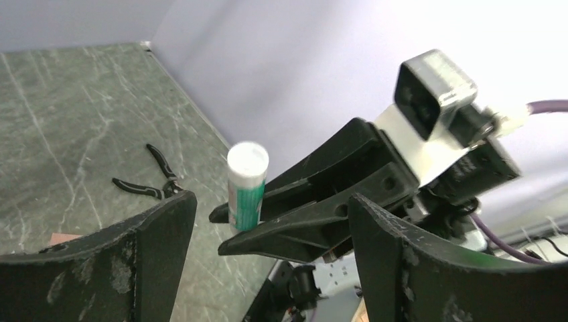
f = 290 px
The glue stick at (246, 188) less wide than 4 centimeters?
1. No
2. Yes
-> 2. Yes
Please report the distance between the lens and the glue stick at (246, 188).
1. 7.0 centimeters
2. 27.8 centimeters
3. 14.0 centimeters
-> 3. 14.0 centimeters
